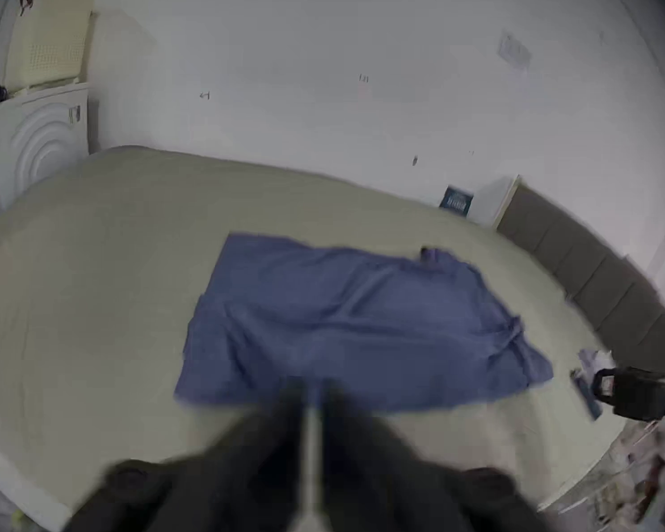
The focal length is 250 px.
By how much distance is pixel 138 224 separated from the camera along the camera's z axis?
1.374 feet

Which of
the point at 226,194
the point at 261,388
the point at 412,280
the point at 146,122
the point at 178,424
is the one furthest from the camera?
the point at 146,122

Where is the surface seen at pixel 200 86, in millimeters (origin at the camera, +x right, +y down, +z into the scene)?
(-540, -766, 800)

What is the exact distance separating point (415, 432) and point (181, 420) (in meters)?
0.264

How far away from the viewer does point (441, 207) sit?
121.4 cm

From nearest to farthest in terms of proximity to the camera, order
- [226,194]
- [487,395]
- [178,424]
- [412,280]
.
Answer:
[178,424]
[487,395]
[412,280]
[226,194]

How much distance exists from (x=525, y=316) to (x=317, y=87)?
107.4cm

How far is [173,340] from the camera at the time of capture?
0.261 m

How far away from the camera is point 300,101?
0.895 m

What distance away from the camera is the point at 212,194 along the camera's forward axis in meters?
0.612

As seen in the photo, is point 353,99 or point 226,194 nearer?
point 226,194

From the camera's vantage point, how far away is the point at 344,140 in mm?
1004

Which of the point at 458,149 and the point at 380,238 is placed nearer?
the point at 380,238

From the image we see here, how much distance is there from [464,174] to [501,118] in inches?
14.47

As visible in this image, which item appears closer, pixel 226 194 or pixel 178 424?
pixel 178 424

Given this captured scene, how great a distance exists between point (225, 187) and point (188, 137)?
0.533 metres

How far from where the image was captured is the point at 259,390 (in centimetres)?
24.8

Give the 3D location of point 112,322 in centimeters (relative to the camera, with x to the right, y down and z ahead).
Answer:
(-28.8, 7.3, 24.4)

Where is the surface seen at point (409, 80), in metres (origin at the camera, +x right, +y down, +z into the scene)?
(0.337, -0.788, 0.866)

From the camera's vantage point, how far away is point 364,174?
1.095m

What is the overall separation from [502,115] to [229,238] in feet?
4.408

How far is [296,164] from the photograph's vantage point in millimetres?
1046

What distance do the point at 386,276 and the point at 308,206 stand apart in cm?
32.9
